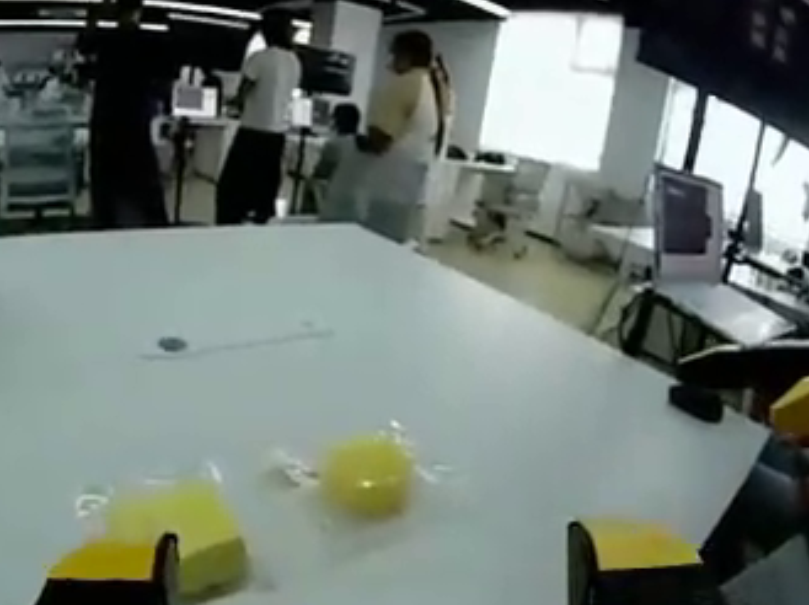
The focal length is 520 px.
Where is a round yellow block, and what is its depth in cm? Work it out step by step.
Position in the image: (370, 470)
Endpoints: (325, 460), (409, 488)
Apparent size = sqrt((409 - 325)^2 + (488 - 460)^2) = 89 px
Physical size ≈ 7.9 cm
Distance = focal length * physical size / apparent size = 520 * 7.9 / 89 = 46.2 cm
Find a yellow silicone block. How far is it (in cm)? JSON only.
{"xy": [190, 512], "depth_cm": 34.5}
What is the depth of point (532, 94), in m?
5.269
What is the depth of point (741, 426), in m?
0.655
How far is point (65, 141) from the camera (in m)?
2.745
